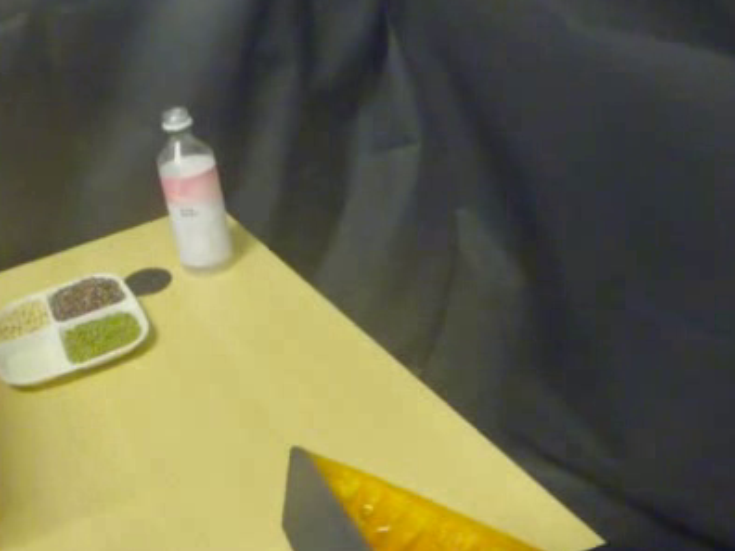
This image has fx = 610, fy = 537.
What's the depth to point (561,375)?

The z-distance from the camera to point (561,375) is 880 millimeters.

Can you measure the small bottle at (195,192) to point (589,56)?

The small bottle at (195,192) and point (589,56) sit about 492 millimeters from each other.

Who's farther from the camera here, the small bottle at (195,192) or point (351,49)?

Of the two, the small bottle at (195,192) and point (351,49), the farther is point (351,49).

Estimate the camera's range to point (602,54).

Looking through the camera, point (602,54) is about 619 millimeters away.

